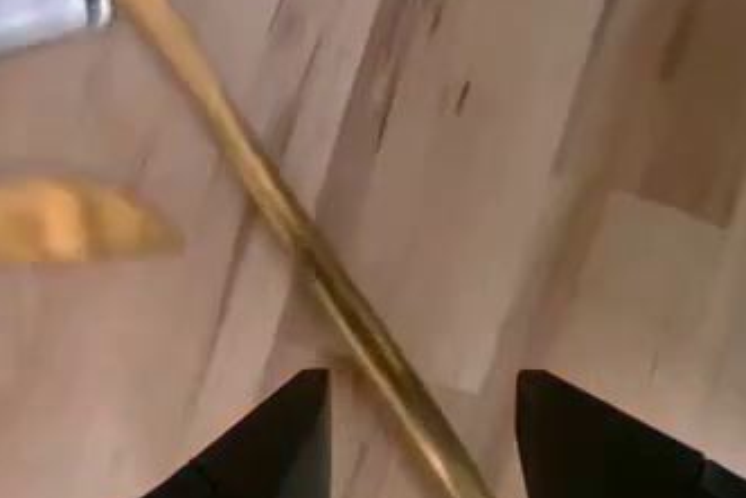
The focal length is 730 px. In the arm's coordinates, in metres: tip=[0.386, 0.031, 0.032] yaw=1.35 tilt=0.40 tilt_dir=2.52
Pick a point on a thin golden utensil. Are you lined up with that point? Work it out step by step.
Thin golden utensil: pixel (375, 361)
Spot straight below the gripper: (387, 363)
Offset right in the picture ≈ -0.003 m
Offset up in the picture ≈ 0.000 m
Picture right, in the arm's axes = (cos(yaw), sin(yaw)) = (cos(1.35), sin(1.35)) = (0.219, 0.976)
Picture up, in the arm's axes = (-sin(yaw), cos(yaw)) = (-0.976, 0.219)
Move = offset right × picture right + offset up × picture up = -0.003 × (0.219, 0.976) + 0.000 × (-0.976, 0.219) = (-0.001, -0.003) m
New position = tip + move = (0.386, 0.031) + (-0.001, -0.003) = (0.385, 0.028) m
Distance to move = √((-0.001)² + (-0.003)²) = 0.003 m
Lined up (within 0.02 m)? 0.003 < 0.02, so yes
